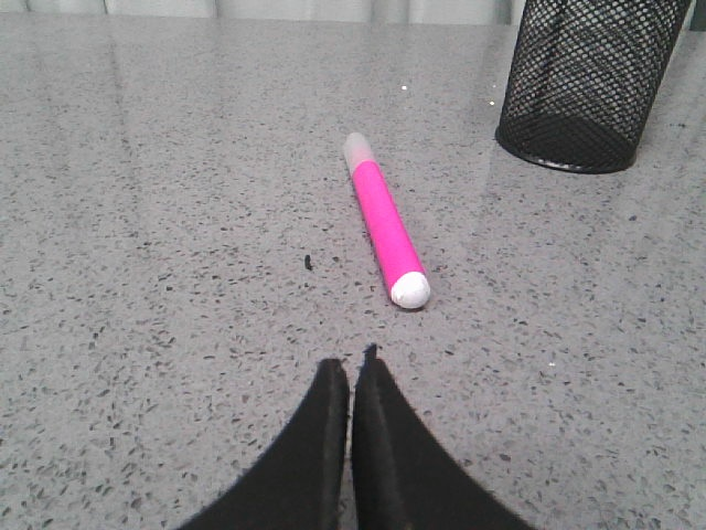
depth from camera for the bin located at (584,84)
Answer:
11.2 inches, roughly.
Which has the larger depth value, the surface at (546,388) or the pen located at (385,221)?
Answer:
My answer is the pen located at (385,221).
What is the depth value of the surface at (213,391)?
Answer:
Maybe 6.6 inches.
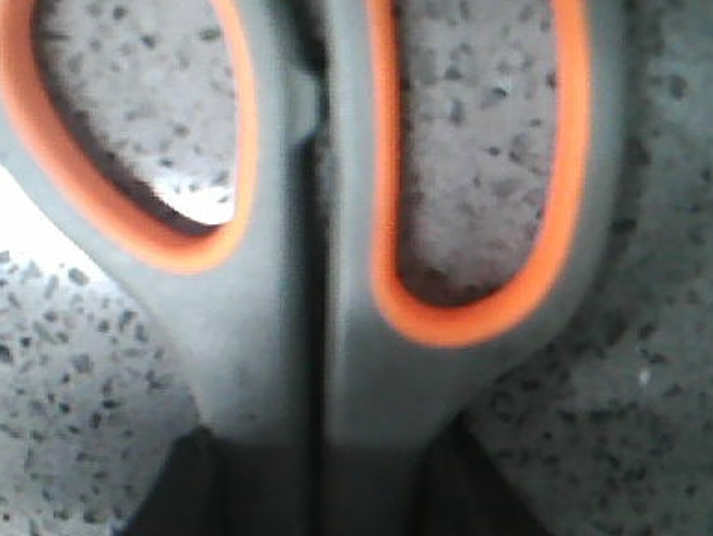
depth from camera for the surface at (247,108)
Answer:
4.0 inches, roughly.
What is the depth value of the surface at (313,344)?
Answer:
Maybe 4.3 inches.
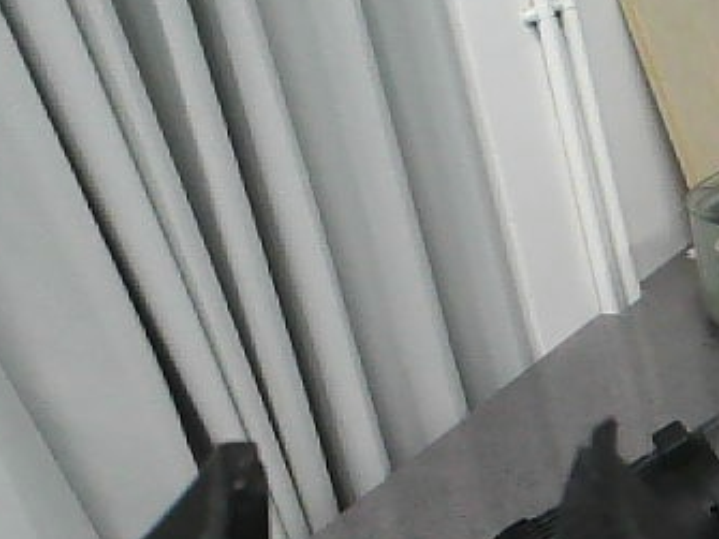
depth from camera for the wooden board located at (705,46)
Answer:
50.7 inches, roughly.
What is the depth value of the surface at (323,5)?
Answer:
Maybe 36.0 inches.
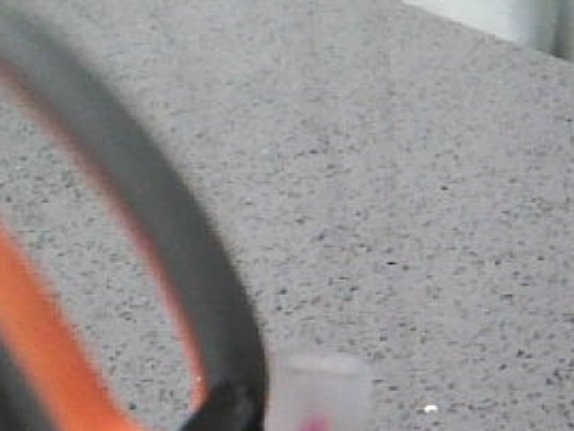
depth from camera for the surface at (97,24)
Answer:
22.5 inches, roughly.
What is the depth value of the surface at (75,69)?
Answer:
Maybe 4.6 inches.
